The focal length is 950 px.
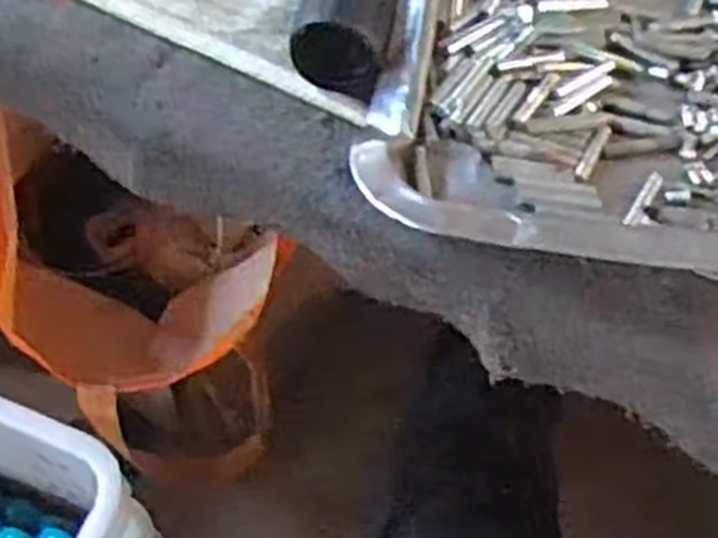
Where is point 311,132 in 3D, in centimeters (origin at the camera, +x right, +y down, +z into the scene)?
(-1.7, -5.1, 35.3)

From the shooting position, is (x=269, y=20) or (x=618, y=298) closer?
(x=618, y=298)

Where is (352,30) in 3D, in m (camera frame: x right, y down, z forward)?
(-0.002, -0.083, 0.335)

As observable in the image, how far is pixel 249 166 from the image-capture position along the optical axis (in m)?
0.354

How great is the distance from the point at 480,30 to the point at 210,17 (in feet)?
0.358

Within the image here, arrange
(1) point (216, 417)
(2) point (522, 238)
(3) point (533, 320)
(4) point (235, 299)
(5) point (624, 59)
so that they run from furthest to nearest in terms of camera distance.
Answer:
1. (1) point (216, 417)
2. (4) point (235, 299)
3. (5) point (624, 59)
4. (3) point (533, 320)
5. (2) point (522, 238)

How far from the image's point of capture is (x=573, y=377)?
0.339m

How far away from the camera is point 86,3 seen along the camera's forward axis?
39.0 centimetres

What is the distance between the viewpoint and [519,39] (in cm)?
35.9

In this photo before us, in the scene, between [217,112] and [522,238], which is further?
[217,112]

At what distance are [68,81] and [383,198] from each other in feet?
0.528

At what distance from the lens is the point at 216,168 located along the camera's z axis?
14.33 inches

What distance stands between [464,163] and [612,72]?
2.80 inches

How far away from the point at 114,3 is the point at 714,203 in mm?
245

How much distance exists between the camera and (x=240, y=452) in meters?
0.785

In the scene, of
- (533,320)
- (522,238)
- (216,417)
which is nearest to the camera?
(522,238)

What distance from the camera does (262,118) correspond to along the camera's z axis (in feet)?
1.177

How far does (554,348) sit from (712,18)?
0.149 meters

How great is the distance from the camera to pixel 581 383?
34.1cm

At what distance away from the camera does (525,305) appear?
12.75 inches

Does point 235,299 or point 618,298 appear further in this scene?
point 235,299

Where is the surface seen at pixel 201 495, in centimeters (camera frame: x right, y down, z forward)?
(-13.8, 19.8, 82.2)

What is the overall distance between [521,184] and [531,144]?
0.059ft
